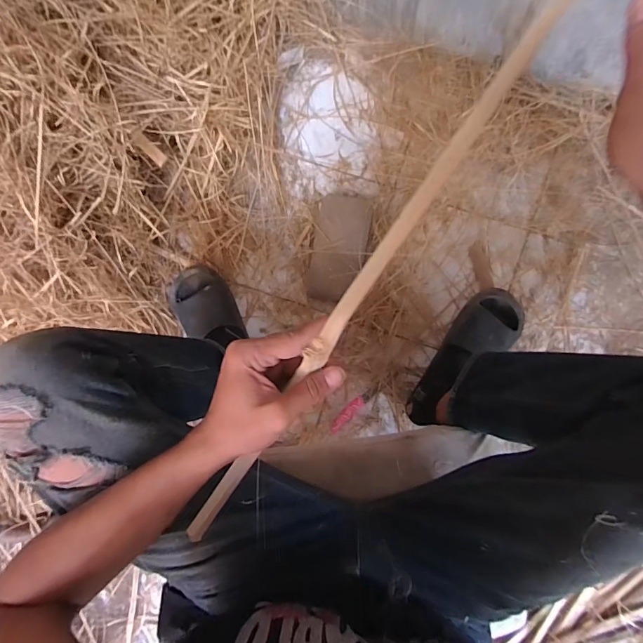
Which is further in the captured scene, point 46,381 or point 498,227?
point 498,227

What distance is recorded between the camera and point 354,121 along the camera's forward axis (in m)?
0.855

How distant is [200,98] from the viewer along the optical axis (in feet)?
2.391

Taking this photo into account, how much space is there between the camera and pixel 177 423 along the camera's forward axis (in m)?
0.436

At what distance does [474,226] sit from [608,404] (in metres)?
0.510

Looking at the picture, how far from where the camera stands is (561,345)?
835 millimetres

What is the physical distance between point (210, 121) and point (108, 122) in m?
0.175

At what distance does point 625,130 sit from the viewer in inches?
11.10

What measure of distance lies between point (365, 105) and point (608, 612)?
3.659 feet

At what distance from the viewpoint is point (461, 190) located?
0.841 meters

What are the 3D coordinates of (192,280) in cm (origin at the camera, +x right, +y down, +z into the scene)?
(-26.4, -8.4, 81.5)

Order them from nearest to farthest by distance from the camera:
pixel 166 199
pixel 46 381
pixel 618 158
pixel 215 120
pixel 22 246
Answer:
1. pixel 618 158
2. pixel 46 381
3. pixel 22 246
4. pixel 215 120
5. pixel 166 199

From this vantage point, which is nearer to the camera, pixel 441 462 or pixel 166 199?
pixel 441 462

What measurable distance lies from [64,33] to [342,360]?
0.717 m

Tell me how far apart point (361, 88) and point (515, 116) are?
0.322m

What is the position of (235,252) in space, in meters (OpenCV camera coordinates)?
(-0.185, -0.149, 0.856)

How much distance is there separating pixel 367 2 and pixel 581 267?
678 mm

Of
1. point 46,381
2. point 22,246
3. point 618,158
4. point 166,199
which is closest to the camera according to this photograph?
point 618,158

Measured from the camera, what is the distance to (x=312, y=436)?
2.811ft

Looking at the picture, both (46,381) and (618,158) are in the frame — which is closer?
(618,158)

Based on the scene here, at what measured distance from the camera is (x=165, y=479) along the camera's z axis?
0.337 meters

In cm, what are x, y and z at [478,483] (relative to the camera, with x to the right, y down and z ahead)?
(19.1, 19.7, 48.3)

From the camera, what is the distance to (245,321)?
870 mm
